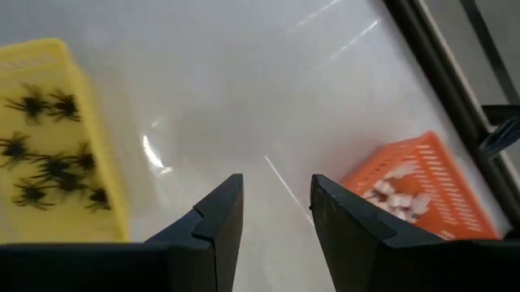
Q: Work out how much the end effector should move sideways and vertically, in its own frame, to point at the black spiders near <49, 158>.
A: 18.9cm left, then 3.3cm down
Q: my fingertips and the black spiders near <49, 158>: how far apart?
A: approximately 22.1cm
